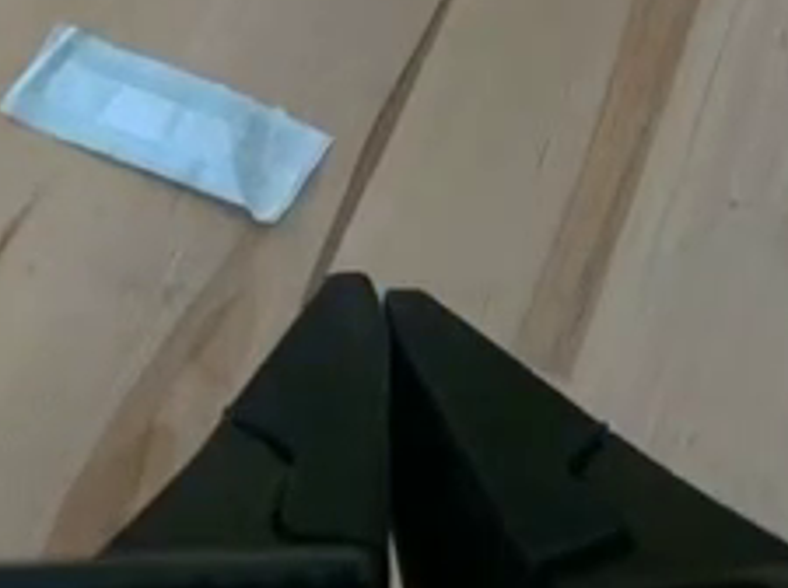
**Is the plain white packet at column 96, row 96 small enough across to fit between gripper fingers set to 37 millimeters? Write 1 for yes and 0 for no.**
1

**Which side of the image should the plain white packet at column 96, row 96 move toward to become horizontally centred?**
right

